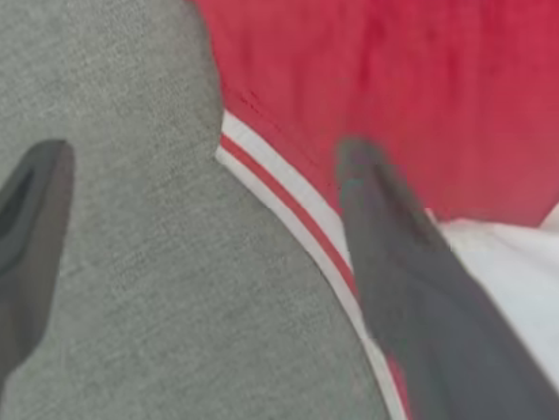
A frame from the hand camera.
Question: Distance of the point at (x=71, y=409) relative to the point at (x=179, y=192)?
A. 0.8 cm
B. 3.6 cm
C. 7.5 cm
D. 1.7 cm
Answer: C

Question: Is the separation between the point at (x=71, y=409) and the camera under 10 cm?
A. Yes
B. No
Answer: B

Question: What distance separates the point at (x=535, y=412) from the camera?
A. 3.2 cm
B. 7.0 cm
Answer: B

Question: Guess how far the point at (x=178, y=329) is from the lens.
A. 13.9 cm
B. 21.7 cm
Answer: B

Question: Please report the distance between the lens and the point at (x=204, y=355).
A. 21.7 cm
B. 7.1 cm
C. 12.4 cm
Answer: A

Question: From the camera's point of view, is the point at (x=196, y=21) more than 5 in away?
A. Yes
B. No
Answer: A

